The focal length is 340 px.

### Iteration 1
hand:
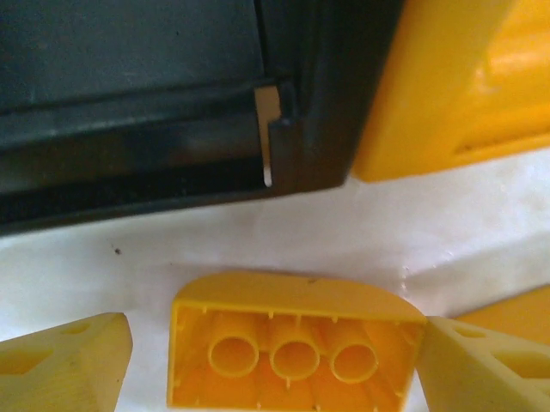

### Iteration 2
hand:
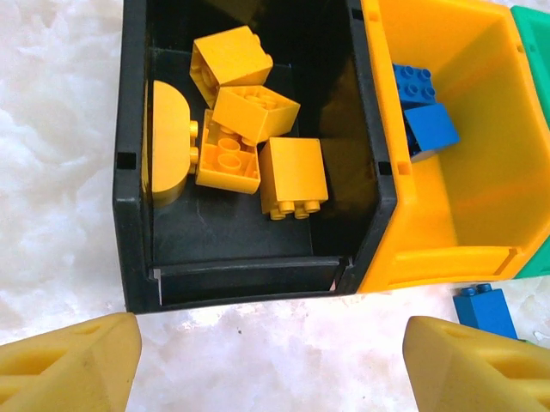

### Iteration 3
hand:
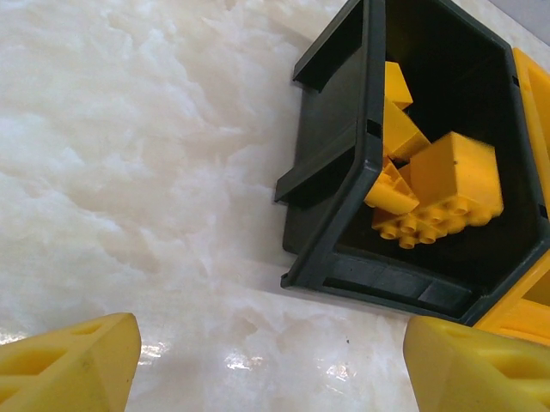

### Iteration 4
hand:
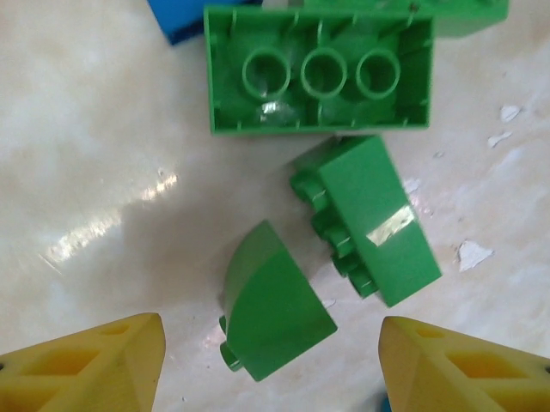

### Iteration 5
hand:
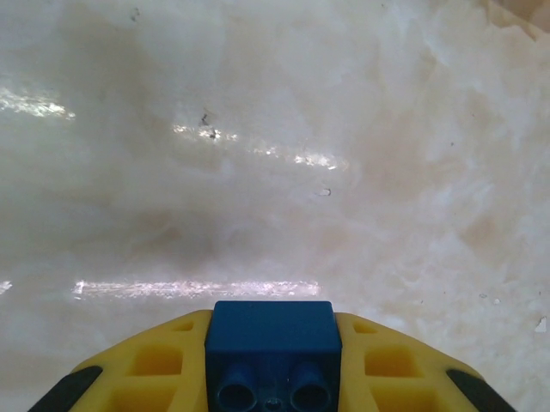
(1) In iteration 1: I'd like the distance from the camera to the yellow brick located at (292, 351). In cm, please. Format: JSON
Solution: {"value_cm": 8.9}
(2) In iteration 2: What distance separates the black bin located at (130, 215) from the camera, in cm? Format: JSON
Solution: {"value_cm": 12.3}
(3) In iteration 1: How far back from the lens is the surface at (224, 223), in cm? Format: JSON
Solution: {"value_cm": 9.9}
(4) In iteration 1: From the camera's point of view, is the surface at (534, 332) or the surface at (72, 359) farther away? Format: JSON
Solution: {"value": "surface at (534, 332)"}
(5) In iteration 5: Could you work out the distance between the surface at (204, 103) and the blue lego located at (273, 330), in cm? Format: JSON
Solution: {"value_cm": 7.9}
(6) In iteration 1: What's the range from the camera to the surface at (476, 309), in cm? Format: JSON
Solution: {"value_cm": 11.2}
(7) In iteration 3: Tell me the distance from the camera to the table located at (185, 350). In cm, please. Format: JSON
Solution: {"value_cm": 14.8}
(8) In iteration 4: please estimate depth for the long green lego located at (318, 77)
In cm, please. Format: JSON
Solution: {"value_cm": 10.7}
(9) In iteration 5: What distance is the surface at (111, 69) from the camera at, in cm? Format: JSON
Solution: {"value_cm": 10.3}
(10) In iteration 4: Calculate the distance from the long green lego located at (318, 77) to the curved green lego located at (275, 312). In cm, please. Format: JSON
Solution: {"value_cm": 7.3}
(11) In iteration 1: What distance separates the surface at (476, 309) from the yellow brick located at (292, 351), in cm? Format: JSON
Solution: {"value_cm": 6.8}
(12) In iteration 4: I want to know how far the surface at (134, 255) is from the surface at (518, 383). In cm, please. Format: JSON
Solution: {"value_cm": 10.7}
